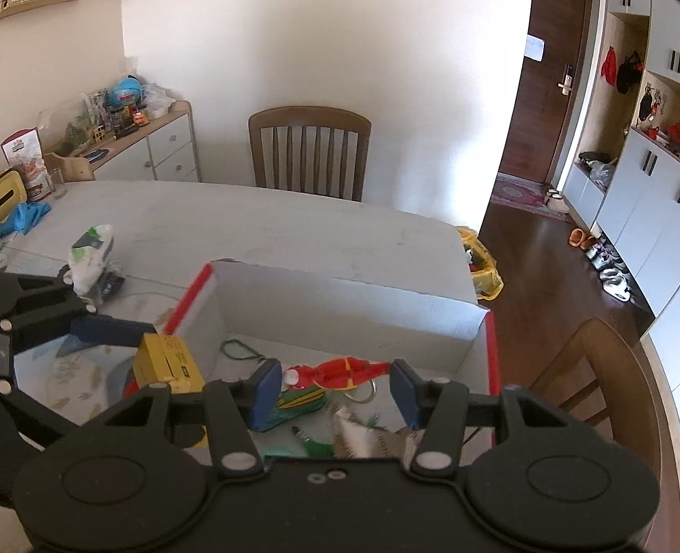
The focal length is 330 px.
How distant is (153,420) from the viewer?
6.5 cm

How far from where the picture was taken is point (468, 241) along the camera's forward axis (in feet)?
4.299

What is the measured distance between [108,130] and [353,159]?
1006mm

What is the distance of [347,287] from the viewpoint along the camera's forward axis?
30.2cm

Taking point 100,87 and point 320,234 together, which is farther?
point 100,87

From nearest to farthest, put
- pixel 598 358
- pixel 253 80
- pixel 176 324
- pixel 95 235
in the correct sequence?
pixel 176 324
pixel 598 358
pixel 95 235
pixel 253 80

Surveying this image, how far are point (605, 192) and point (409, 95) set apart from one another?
1822mm

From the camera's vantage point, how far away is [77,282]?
0.374 metres

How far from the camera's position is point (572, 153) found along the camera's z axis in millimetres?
2163

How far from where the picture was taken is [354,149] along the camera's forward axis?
3.788 ft

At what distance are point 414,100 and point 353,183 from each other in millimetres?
397

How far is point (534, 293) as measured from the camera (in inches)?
61.58

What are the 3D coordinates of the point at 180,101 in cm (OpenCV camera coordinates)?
(-67.3, -75.0, 114.2)

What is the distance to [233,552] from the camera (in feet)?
0.104

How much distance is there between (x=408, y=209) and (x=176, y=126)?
3.369 ft

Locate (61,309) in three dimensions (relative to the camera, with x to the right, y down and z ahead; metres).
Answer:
(-0.155, 0.016, 0.135)

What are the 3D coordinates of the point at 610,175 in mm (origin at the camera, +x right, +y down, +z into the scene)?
(1958, -762, 1716)

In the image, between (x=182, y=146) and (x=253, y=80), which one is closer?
(x=253, y=80)

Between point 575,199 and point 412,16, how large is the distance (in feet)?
7.174

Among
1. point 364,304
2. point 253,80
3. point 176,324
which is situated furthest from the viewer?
point 253,80

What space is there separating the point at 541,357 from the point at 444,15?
1427mm

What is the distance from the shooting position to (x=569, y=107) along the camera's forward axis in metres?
2.041

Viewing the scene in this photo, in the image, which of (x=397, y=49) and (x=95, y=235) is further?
(x=397, y=49)
